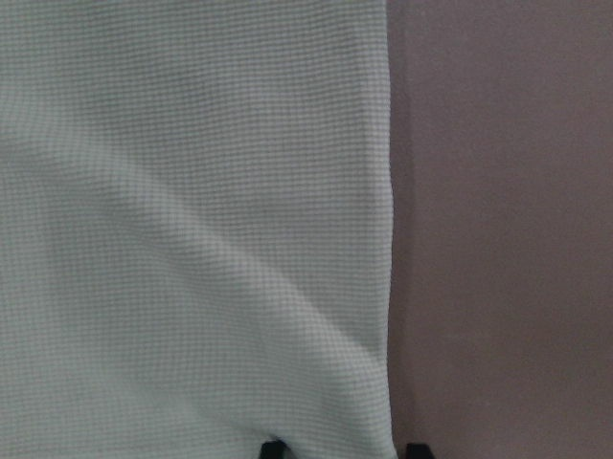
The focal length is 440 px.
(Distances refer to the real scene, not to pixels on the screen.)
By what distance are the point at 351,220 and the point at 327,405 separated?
0.202 feet

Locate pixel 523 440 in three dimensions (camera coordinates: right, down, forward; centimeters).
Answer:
(7.5, 7.4, 15.3)

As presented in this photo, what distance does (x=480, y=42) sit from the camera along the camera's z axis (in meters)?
0.15

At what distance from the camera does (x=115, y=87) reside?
0.15 metres

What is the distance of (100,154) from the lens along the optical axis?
0.15 m

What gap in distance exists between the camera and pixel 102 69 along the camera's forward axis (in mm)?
149

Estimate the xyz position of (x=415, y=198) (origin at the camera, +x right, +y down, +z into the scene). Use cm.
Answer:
(3.6, -1.0, 15.0)

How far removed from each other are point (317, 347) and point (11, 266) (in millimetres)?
108

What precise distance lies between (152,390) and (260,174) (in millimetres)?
83

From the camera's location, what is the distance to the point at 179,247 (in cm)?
14.6

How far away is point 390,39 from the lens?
14.7cm

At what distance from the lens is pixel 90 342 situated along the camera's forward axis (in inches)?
6.00

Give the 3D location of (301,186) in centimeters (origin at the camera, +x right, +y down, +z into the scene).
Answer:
(-0.2, -1.4, 14.7)

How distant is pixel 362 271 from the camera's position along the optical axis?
0.15 m

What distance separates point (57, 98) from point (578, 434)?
0.21 m

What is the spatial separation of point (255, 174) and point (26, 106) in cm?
8.1

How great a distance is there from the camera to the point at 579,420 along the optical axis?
15.2 centimetres

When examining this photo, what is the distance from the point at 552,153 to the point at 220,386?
5.37 inches
